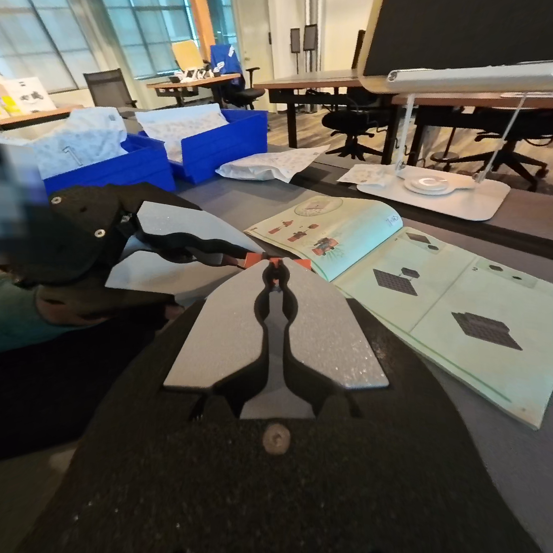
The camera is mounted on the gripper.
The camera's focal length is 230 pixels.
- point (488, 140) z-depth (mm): 2532
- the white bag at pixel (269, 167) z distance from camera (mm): 488
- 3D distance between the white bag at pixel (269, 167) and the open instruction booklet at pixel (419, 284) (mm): 370
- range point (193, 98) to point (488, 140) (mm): 5198
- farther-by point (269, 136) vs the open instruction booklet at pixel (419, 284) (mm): 3433
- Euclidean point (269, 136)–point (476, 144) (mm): 2690
